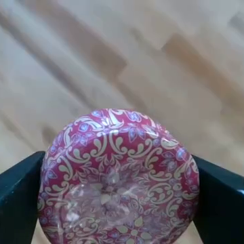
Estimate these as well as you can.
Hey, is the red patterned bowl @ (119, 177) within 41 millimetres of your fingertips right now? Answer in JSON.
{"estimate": true}
